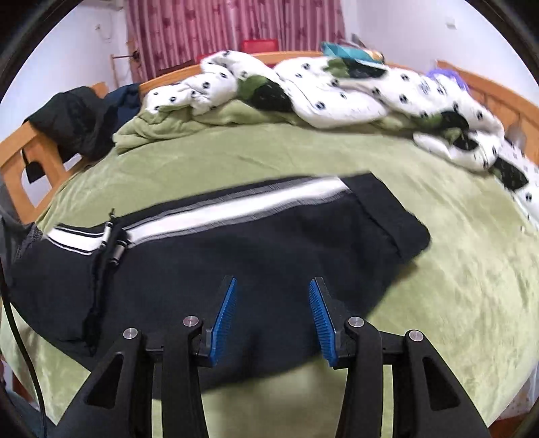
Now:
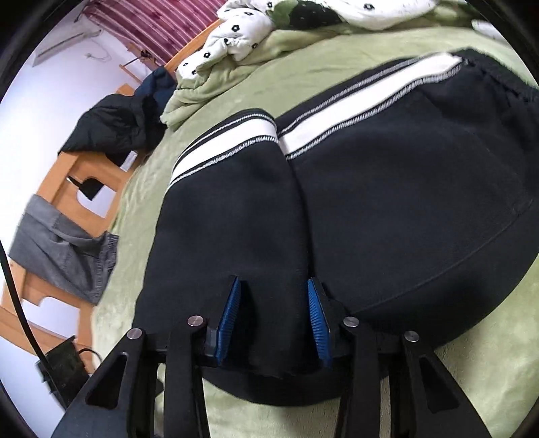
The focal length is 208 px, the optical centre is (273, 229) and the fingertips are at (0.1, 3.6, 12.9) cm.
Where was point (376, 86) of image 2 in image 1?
[265, 197]
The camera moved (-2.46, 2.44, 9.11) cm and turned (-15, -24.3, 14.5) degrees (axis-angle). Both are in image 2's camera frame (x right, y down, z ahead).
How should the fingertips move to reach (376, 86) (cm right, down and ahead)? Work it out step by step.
Match in image 1: (265, 197)
Lens distortion: too large to triangulate
Estimated depth ≈ 16.2 cm
Right of the camera ≈ 11.0 cm
Down from the camera ≈ -15.2 cm
From the fingertips = (right, down, depth) - fingertips = (11.0, -15.2, 16.2) - (0.1, 3.6, 12.9) = (10.9, -18.8, 3.3) cm
If I closed now, would that point be between the fingertips? no
